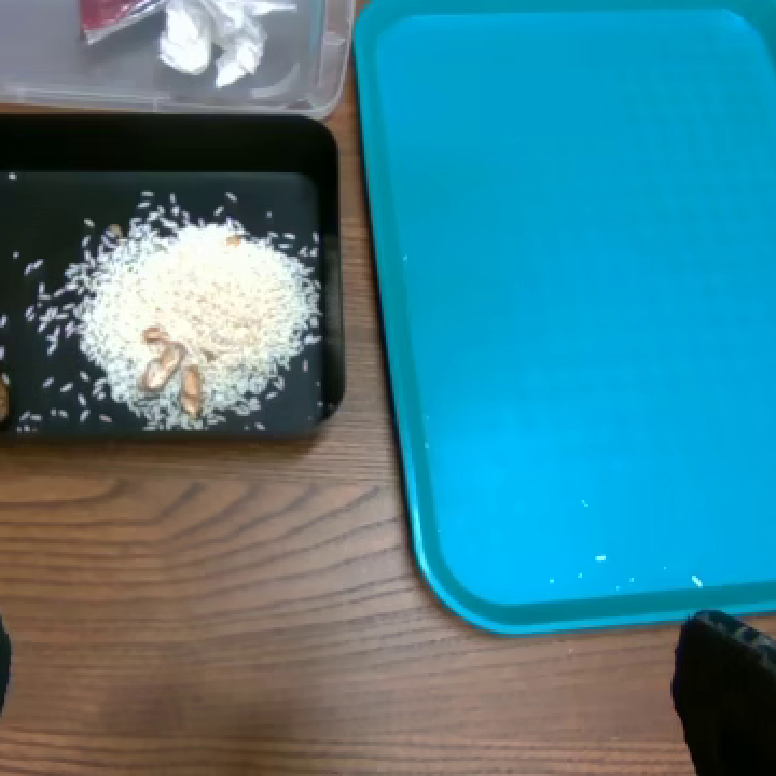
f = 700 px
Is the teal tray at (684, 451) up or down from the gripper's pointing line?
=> down
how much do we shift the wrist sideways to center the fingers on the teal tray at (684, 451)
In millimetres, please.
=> 186 millimetres right
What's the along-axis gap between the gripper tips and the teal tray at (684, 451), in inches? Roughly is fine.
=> 10 inches
